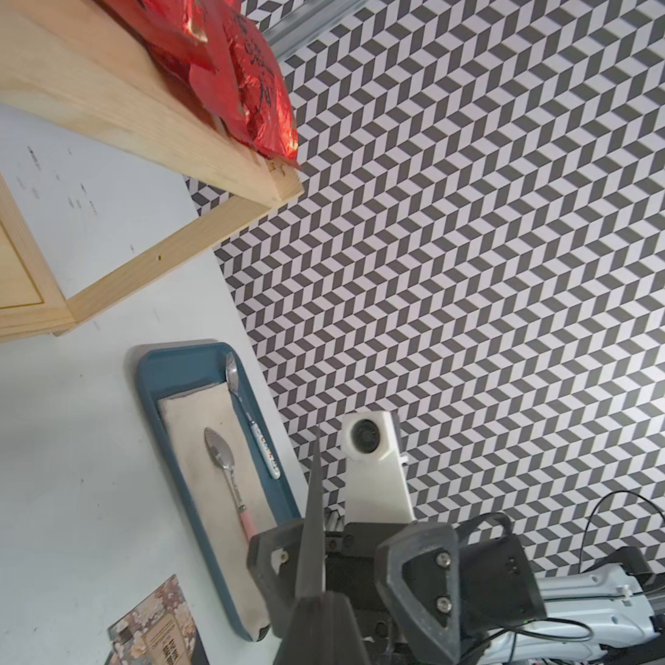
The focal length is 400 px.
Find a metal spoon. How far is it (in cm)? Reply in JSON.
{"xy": [232, 366], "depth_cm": 58.3}
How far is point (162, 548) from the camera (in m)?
0.370
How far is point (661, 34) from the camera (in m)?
0.531
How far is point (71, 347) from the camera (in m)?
0.355
